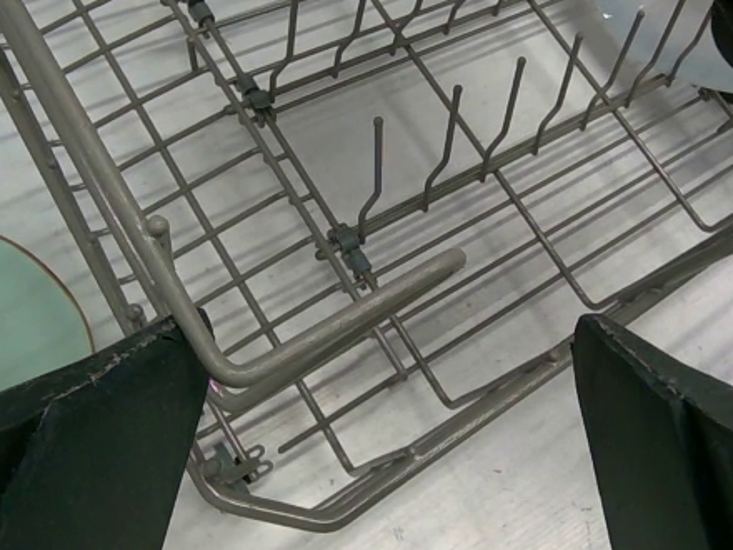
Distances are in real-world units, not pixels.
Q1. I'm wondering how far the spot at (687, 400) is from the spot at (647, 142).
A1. Somewhere around 430 mm.

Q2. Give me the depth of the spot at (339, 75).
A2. It's roughly 438 mm from the lens.

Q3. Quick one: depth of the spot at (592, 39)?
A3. About 490 mm.

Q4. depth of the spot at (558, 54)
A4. About 481 mm from the camera.

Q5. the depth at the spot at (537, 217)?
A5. About 431 mm from the camera.

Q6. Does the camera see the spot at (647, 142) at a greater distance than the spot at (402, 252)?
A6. yes

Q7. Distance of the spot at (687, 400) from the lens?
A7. Its depth is about 88 mm.

